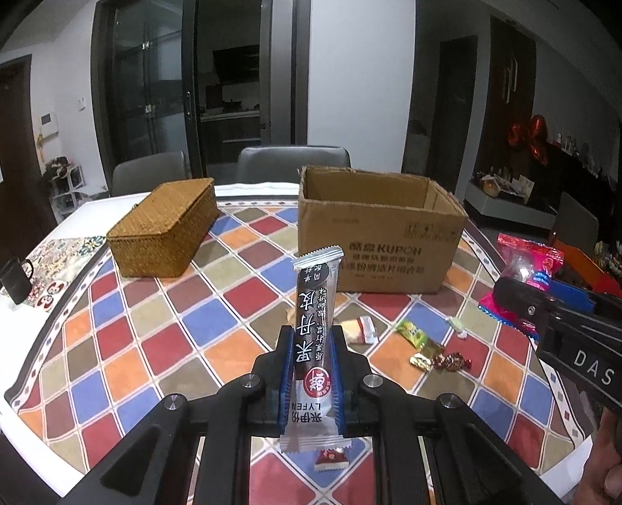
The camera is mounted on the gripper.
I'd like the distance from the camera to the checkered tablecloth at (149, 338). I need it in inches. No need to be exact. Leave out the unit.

12

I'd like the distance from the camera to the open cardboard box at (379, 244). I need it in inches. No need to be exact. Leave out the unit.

13

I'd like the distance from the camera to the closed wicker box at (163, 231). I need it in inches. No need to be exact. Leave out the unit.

14

